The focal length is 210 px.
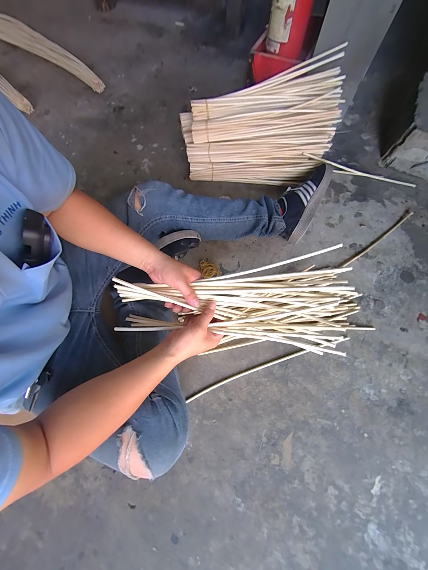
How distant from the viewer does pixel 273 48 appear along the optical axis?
73.0cm

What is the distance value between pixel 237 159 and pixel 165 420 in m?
0.765

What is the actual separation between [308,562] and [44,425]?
0.544 m

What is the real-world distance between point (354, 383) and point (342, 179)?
67.6cm

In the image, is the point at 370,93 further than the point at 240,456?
Yes

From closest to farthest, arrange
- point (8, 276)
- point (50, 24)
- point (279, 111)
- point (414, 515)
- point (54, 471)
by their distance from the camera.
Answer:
point (8, 276) < point (54, 471) < point (414, 515) < point (279, 111) < point (50, 24)

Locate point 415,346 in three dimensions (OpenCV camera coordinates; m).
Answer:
(0.522, 0.159, 0.550)

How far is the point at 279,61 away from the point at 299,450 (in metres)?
1.178

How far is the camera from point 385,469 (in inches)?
17.98

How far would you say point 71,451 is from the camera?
0.293m

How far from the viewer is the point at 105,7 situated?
120.3 centimetres

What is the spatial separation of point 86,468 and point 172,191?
0.666 metres

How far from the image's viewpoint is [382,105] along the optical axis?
0.882 m

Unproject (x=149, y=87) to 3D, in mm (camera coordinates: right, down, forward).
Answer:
(-307, -936, 1008)

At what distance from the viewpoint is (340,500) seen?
0.439m

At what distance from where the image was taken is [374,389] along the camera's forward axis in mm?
514

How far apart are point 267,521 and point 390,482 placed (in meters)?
0.273

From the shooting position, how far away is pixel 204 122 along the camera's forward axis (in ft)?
2.229

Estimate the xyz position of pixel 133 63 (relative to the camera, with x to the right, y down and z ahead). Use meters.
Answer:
(-0.418, -1.144, 1.098)

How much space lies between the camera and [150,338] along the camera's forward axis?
476 mm

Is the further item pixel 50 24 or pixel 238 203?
pixel 50 24

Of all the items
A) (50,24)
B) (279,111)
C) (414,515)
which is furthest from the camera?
(50,24)
